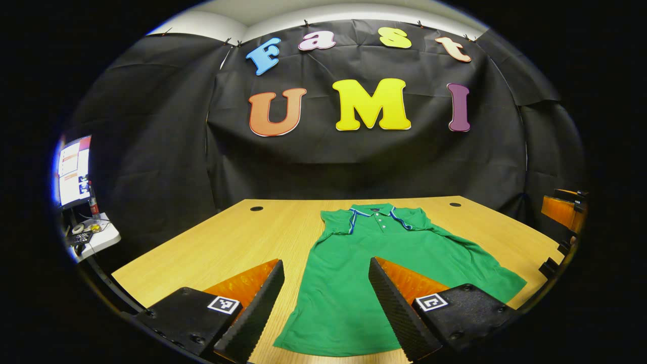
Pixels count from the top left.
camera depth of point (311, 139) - 26.8 inches
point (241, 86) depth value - 25.3 inches
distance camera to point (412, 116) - 22.6 inches
